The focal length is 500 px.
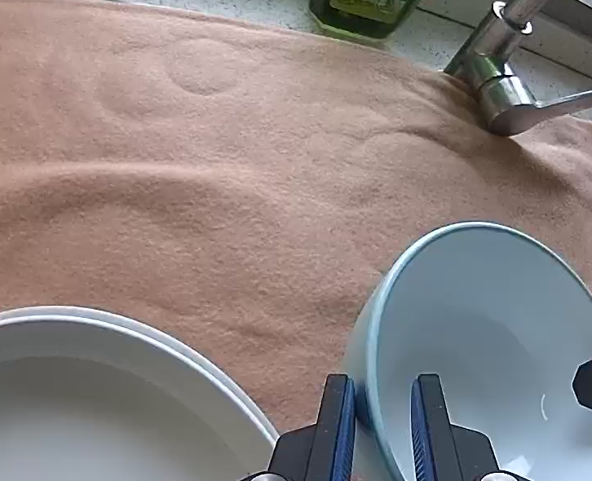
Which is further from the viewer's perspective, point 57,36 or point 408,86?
point 408,86

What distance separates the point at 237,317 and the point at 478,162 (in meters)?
0.204

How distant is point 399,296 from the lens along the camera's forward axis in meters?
0.146

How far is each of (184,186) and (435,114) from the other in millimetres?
188

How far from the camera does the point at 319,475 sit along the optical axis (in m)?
0.080

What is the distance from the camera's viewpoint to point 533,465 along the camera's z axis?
0.476 ft

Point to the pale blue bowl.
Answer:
(492, 355)

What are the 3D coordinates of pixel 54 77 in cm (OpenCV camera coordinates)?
(-15.0, -9.8, 26.9)

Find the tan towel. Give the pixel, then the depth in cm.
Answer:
(148, 175), 25.3 cm

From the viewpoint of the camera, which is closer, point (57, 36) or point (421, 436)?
point (421, 436)

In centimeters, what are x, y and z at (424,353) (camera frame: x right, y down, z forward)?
(4.1, 3.6, 15.4)

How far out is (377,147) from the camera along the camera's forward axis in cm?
31.2

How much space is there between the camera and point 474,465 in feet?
0.263

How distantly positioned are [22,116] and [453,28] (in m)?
0.415

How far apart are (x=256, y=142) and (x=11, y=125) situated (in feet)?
0.480

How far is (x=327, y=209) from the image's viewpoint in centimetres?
28.0

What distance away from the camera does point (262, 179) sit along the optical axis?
274 millimetres

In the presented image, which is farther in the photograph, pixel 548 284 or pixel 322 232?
pixel 322 232

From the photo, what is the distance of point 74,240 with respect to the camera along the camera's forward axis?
231 mm
